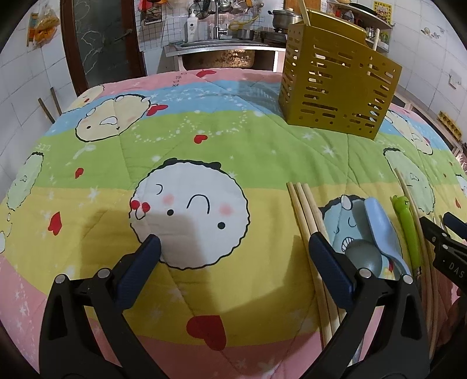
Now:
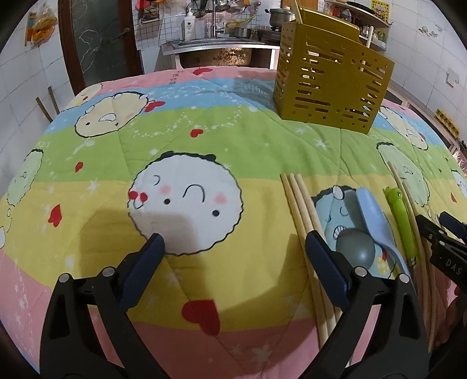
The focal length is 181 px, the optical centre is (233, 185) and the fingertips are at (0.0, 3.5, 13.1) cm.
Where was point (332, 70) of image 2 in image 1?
[339, 74]
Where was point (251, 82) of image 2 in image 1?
[256, 85]
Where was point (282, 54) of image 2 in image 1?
[288, 56]
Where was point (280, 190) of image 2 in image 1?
[287, 200]
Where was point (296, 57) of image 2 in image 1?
[303, 60]
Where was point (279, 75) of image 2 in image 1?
[285, 78]
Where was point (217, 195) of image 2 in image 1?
[222, 206]
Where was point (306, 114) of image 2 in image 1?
[313, 119]
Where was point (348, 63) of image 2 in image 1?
[356, 66]
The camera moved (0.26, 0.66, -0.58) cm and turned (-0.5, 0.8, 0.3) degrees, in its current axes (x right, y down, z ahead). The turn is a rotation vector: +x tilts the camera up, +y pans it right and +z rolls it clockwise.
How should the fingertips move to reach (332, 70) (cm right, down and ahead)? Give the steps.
In image 1: (339, 74)
Lens distortion: too large to triangulate
Estimated depth ≈ 15.7 cm
Right of the camera ≈ 11.6 cm
Down from the camera ≈ -13.5 cm
From the fingertips = (right, down, depth) - fingertips = (11.6, -13.5, 15.7) - (0.0, 3.5, 13.1) = (11.6, -17.0, 2.6) cm
Between the fingers? no
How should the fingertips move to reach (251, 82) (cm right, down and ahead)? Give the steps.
In image 1: (256, 85)
Lens distortion: too large to triangulate
Estimated depth ≈ 27.7 cm
Right of the camera ≈ 3.1 cm
Down from the camera ≈ -17.9 cm
From the fingertips = (right, down, depth) - fingertips = (3.1, -17.9, 27.7) - (0.0, 3.5, 13.1) = (3.1, -21.4, 14.6) cm
Between the fingers? no
